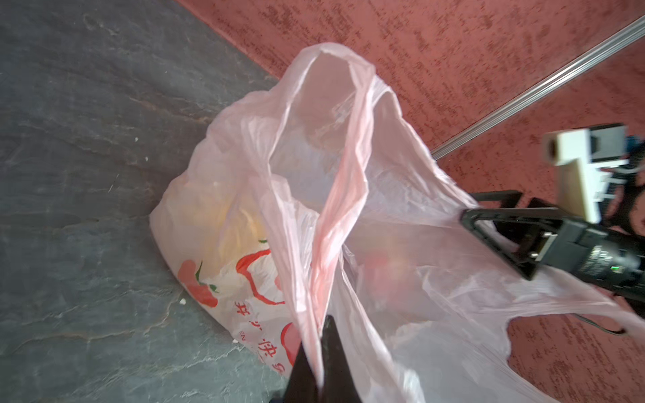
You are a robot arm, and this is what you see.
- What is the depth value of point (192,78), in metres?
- Roughly 0.425 metres.
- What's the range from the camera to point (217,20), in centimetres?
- Roughly 54.1 centimetres.
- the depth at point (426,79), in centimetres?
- Roughly 70.8 centimetres.
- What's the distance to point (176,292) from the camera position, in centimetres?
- Roughly 26.4 centimetres.
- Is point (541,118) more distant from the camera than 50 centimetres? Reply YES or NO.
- YES.
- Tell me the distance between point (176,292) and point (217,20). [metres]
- Roughly 0.580 metres.
